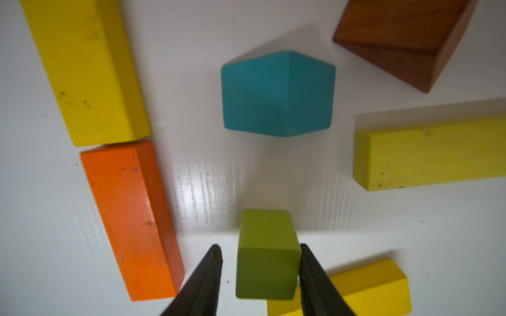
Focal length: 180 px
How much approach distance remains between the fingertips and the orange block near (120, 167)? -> 1.5 cm
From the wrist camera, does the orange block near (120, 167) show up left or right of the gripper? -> left
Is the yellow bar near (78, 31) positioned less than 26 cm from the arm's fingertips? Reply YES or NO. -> YES
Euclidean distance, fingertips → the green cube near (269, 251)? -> 1.6 cm
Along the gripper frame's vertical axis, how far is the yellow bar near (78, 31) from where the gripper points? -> up: 9.8 cm
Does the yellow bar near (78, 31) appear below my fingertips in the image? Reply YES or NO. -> NO
